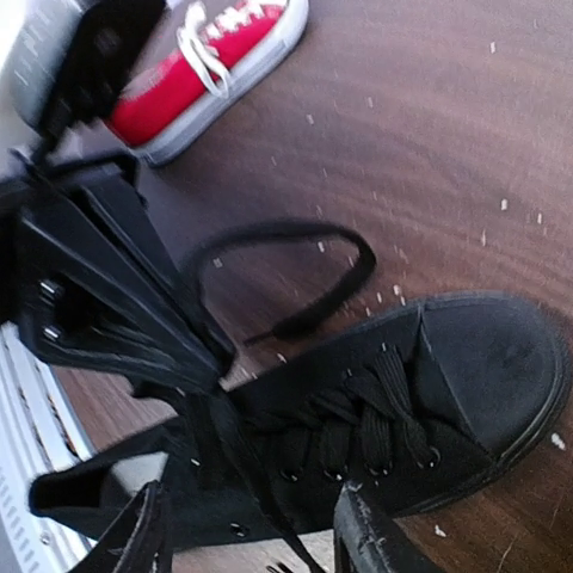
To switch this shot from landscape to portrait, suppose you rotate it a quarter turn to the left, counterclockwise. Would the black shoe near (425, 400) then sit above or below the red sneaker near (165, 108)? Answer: Above.
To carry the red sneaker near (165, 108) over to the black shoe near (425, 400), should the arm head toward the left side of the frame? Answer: No.
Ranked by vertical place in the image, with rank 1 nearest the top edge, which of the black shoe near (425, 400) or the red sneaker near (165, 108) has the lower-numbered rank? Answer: The red sneaker.
